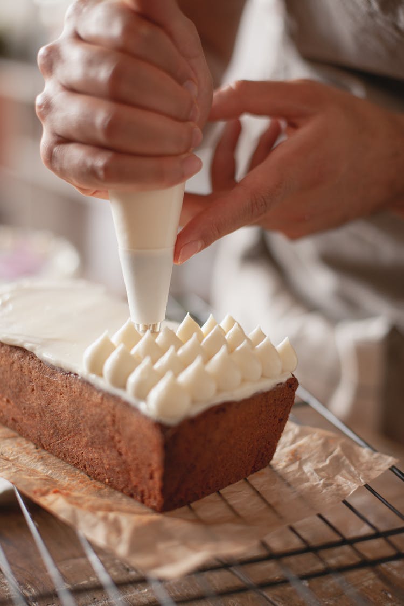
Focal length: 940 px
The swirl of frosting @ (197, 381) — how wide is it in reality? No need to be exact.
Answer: 0.02 m or so.
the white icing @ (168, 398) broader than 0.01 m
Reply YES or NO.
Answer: YES
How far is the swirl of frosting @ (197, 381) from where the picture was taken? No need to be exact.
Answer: 0.55 m from the camera.
